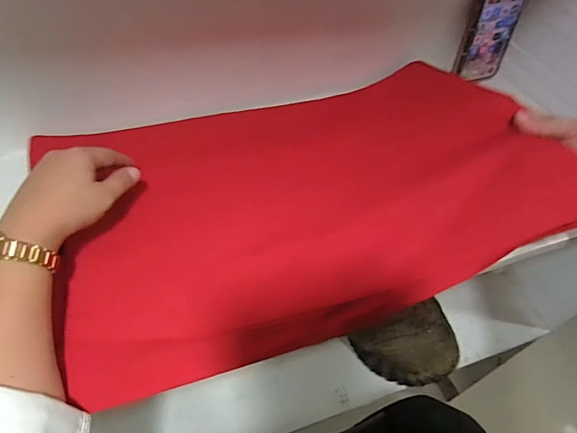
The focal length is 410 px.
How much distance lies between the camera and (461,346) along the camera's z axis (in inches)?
34.40

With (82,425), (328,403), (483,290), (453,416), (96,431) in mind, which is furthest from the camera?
(483,290)

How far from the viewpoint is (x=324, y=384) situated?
81.6cm

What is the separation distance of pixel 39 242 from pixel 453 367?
775mm

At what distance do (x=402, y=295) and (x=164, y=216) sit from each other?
253mm

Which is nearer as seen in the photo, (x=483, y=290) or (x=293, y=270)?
(x=293, y=270)

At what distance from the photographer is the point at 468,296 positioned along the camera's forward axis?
0.91 meters

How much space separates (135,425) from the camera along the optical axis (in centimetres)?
68.5

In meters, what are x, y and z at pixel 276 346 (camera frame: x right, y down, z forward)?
(-0.011, 0.109, 0.333)

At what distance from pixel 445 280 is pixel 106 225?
32.3 cm

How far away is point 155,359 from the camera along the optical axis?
1.065 ft

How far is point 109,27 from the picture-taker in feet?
2.25

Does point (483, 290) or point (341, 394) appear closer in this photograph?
point (341, 394)

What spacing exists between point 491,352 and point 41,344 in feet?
2.95

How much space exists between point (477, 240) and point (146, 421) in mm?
640

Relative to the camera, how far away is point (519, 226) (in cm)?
35.4

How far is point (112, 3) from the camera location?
0.66 meters

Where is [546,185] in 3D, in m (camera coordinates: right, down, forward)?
(0.216, -0.025, 0.360)

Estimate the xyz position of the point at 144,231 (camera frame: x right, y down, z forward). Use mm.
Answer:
(-149, 17, 410)

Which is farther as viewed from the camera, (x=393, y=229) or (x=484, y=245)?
(x=393, y=229)

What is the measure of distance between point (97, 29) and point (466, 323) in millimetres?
898

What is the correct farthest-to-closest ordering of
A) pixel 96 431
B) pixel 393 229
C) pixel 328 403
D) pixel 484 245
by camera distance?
1. pixel 328 403
2. pixel 96 431
3. pixel 393 229
4. pixel 484 245

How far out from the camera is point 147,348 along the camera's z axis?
0.33m
